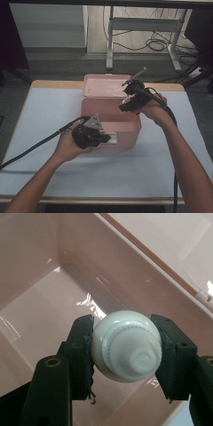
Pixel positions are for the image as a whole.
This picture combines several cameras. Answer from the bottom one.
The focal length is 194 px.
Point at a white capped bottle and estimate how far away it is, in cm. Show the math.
Position in the image: (126, 346)
Endpoints: (126, 311), (126, 383)
Size in the image = 383 - 311 = 72 px
Real size ~ 3.1 cm
Distance from the camera = focal length * real size / size in the image = 194 * 3.1 / 72 = 8.4 cm
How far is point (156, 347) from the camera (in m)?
0.08
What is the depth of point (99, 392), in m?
0.24
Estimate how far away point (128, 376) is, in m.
0.08
